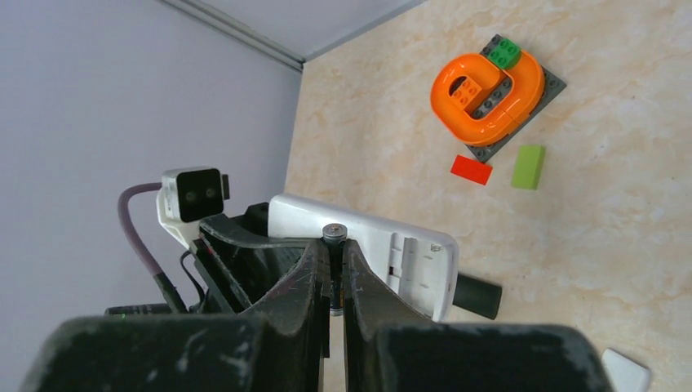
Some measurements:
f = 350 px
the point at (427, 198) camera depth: 518 mm
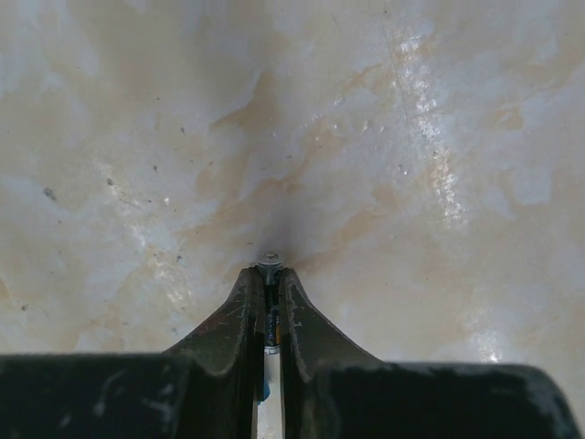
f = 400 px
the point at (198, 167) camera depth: 143 mm
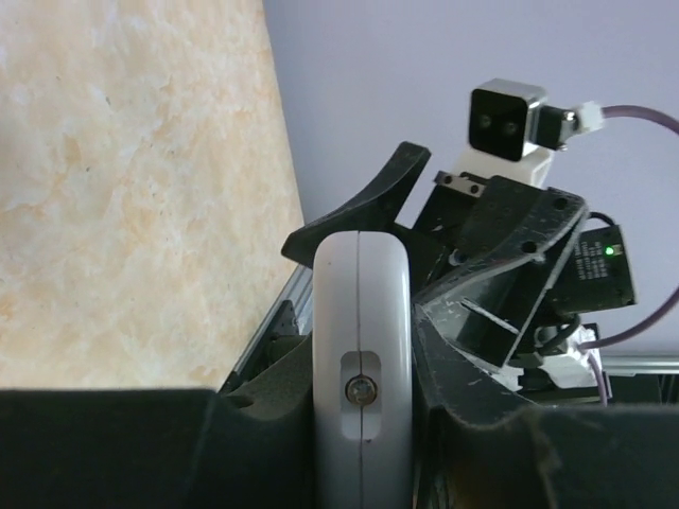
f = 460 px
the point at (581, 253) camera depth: 292 mm
